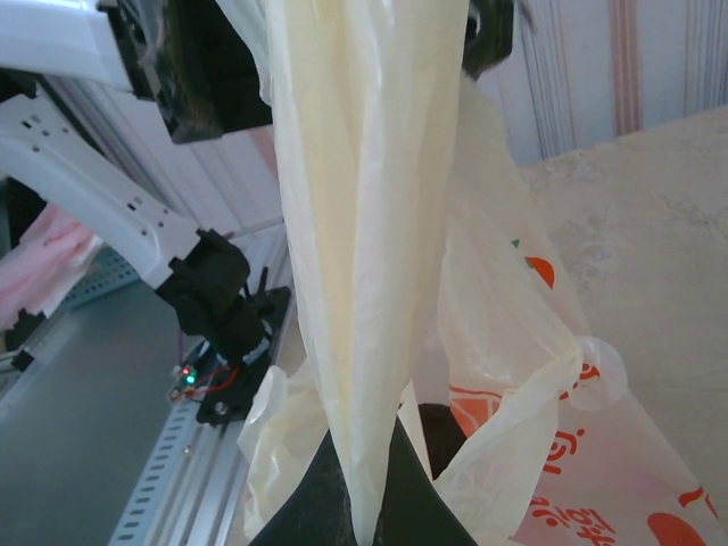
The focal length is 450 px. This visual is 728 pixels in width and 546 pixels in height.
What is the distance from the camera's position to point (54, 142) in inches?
15.11

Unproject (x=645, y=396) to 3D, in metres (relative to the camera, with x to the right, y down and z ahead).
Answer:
(0.206, 0.092, 0.322)

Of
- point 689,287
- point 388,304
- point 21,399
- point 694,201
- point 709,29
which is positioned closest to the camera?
point 388,304

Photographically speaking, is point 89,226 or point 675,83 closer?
point 89,226

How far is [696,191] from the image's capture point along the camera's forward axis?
457mm

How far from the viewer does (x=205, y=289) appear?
440 mm

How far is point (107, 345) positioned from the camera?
0.690m

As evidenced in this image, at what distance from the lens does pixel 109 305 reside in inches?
31.40

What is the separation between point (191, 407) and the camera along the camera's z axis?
50.6 cm

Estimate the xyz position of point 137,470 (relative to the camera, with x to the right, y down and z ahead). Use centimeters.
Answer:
(-23.5, 21.0, 46.6)

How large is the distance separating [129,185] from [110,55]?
0.167m

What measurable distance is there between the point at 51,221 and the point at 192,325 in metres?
0.546

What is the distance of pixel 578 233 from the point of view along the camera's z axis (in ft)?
1.564

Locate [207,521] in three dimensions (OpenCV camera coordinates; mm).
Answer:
(-133, 218, 386)

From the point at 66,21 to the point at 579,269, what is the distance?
1.501 feet

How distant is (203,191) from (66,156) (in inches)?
15.83

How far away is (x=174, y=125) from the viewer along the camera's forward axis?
0.572 ft

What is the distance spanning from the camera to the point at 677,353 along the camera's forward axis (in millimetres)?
337

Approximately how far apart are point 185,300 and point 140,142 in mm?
428

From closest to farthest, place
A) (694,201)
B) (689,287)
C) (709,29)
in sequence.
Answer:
1. (689,287)
2. (694,201)
3. (709,29)

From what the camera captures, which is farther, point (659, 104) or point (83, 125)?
point (83, 125)

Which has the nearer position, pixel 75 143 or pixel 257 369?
pixel 75 143

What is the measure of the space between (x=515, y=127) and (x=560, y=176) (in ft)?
0.441
